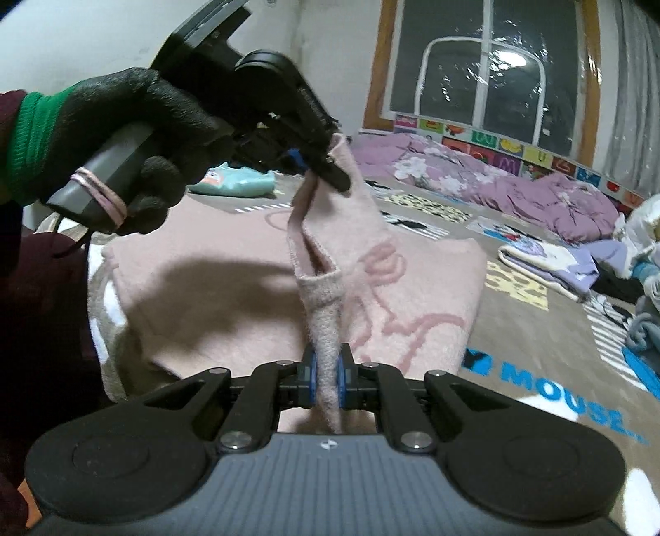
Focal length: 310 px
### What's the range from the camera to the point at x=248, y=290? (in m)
0.270 m

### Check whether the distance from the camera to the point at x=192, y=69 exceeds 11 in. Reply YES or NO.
NO

